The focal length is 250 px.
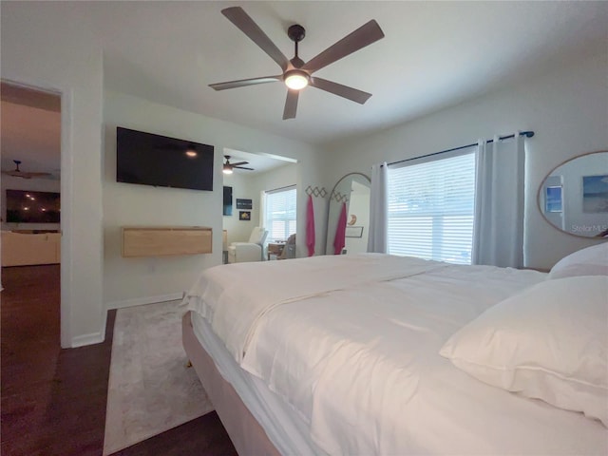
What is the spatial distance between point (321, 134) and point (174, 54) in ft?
7.72

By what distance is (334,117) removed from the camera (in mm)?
3377

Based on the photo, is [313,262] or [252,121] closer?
[313,262]

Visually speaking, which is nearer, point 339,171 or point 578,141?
point 578,141

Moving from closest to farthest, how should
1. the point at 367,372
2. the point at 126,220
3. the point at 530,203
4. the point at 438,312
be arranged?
the point at 367,372
the point at 438,312
the point at 530,203
the point at 126,220

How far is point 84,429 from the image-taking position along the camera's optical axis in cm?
122

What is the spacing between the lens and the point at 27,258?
17.8 feet

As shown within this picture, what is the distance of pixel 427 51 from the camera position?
2.07 metres

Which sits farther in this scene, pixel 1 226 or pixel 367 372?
pixel 1 226

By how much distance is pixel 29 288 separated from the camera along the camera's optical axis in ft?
12.0

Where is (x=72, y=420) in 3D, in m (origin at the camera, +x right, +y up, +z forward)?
(-1.20, -1.00, 1.28)

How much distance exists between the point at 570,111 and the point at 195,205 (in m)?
4.19

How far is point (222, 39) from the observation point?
6.53ft

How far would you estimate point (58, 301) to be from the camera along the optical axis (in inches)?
123

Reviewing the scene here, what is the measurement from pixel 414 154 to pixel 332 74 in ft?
5.30

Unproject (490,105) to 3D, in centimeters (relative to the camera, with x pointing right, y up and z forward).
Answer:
(204, 133, 269)

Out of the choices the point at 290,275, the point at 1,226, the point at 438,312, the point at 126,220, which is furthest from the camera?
the point at 1,226

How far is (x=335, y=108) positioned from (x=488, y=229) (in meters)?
2.24

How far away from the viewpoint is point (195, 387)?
5.11ft

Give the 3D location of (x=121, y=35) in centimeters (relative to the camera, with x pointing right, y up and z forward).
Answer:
(-148, 156, 199)

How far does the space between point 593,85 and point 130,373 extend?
14.2 feet

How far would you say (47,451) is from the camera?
1.10m

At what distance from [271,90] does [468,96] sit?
2200mm
